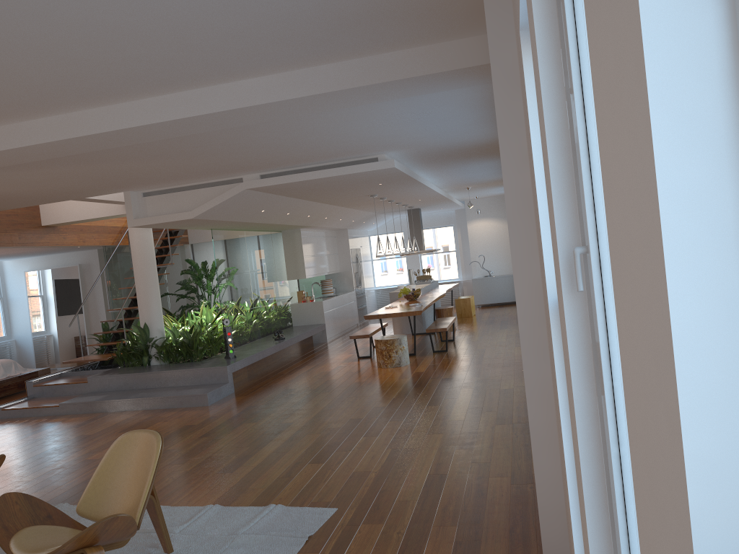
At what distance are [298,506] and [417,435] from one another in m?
1.58

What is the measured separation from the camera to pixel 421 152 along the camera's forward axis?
7.47 m

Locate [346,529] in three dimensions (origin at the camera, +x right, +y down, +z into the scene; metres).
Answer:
(-0.13, 1.48, 3.73)

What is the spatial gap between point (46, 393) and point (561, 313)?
9.02 meters

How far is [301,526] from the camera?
3.84 meters

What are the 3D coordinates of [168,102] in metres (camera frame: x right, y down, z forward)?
(-1.34, -1.17, 4.28)

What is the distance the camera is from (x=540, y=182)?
7.78 ft

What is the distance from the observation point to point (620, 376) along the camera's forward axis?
1222mm

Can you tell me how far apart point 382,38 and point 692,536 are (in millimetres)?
3606

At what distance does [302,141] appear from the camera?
598 cm

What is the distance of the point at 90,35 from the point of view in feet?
10.3

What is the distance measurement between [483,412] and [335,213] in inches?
266

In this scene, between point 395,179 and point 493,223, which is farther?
point 493,223

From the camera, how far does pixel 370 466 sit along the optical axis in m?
4.81

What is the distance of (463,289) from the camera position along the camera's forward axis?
16831mm

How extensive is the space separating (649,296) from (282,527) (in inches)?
150

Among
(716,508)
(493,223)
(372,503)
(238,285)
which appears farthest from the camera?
(493,223)

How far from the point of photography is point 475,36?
3800 mm

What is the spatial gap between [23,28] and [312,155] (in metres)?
3.97

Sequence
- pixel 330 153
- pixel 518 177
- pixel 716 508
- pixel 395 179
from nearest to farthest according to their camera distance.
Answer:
pixel 716 508 < pixel 518 177 < pixel 330 153 < pixel 395 179

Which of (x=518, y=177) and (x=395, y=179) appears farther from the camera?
(x=395, y=179)

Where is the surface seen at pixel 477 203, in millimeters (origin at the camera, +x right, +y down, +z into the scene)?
(2726, -1850, 16168)

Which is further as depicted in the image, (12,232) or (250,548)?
(12,232)
